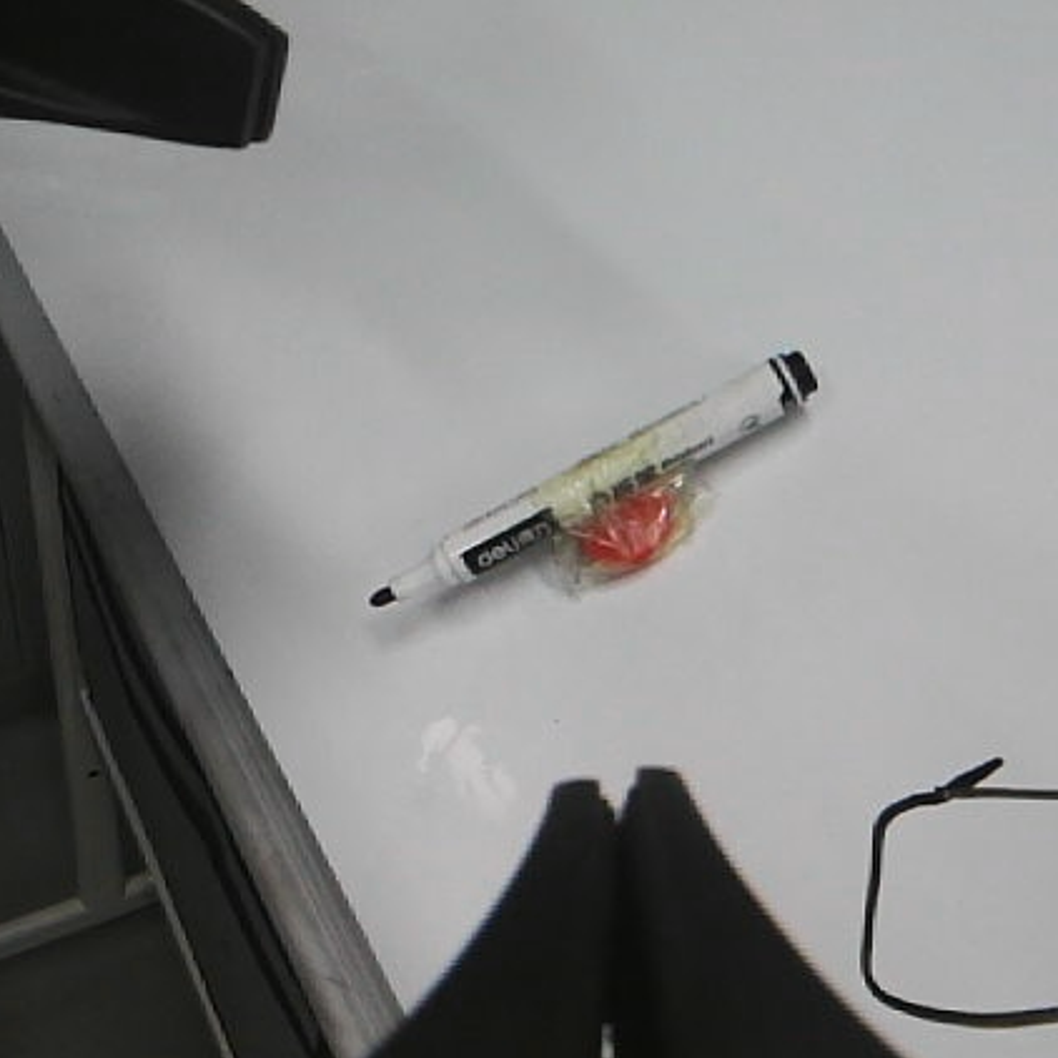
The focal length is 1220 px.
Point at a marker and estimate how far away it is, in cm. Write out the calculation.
Position in the image: (768, 389)
Opposite edges: (370, 603), (811, 370)
Size in pixels = √((811 − 370)² + (603 − 370)²) = 499 px
Physical size ≈ 14.5 cm
Depth = focal length × physical size / size in pixels = 1220 × 14.5 / 499 = 35.5 cm
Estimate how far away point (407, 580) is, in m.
0.365
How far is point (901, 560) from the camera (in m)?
0.320
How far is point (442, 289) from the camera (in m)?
0.419
